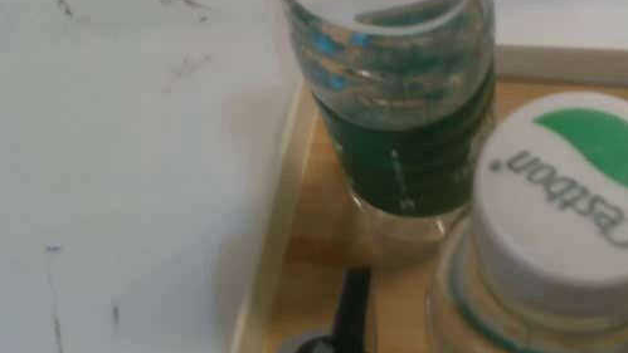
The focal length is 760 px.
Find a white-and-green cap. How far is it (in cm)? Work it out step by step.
Position in the image: (585, 194)
Endpoints: (574, 314), (595, 93)
Span in pixels = √((595 − 574)² + (314 − 93)²) = 222 px
Physical span ≈ 3.2 cm
Depth = focal length × physical span / span in pixels = 760 × 3.2 / 222 = 11.0 cm
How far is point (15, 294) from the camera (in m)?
0.323
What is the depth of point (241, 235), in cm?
32.5
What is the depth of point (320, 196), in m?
0.325
